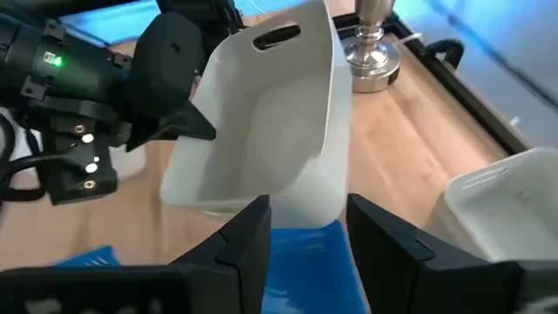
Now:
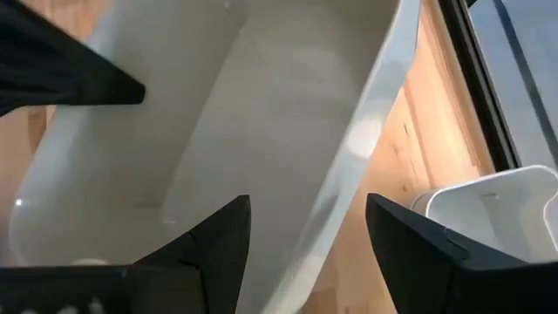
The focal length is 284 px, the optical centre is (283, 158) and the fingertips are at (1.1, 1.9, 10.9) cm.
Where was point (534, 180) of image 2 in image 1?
[545, 164]
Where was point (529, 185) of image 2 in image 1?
[544, 169]
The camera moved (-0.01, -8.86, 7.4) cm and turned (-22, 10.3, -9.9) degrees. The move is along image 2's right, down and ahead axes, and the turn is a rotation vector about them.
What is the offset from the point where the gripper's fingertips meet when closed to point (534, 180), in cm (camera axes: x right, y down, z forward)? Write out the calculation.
Match in image 1: (545, 164)
Lens distortion: small
Corrected for the turn = (545, 164) rotated by (22, -10.3, 9.9) degrees = (475, 96)
Disparity in y = 96 - 180 = -84 px
Pixels from centre = 96 - 158 = -62 px
Depth = (focal length * move down - pixels from centre * move ahead) / disparity = (284 * (-8.86) - (-62) * 7.4) / (-84) = (-2516.24 - (-458.8)) / (-84) = -2057.44 / (-84) = 24.5 cm
Right of the camera: about 22.0 cm
Down from the camera: about 2.0 cm
Offset = (right, down, depth) - fingertips = (22.0, 2.0, 24.5) - (1.1, 1.9, 10.9) = (20.9, 0.1, 13.6) cm
Between the fingers? no
